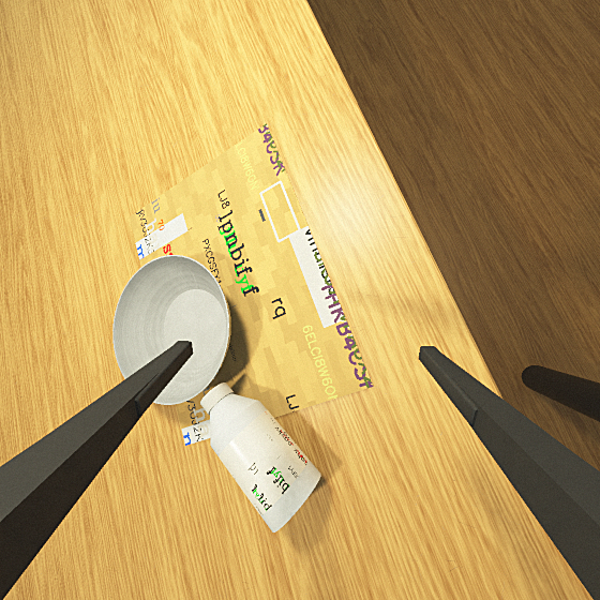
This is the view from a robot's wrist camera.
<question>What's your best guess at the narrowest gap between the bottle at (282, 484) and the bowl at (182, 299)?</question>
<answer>0.005m.</answer>
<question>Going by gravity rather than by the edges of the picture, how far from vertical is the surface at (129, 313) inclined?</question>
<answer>32 degrees.</answer>
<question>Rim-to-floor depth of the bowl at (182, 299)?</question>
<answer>0.040m.</answer>
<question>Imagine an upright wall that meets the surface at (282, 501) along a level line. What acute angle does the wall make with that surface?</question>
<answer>72 degrees.</answer>
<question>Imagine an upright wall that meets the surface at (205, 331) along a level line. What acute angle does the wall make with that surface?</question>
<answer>90 degrees.</answer>
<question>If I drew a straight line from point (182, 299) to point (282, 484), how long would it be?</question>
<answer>0.223m.</answer>
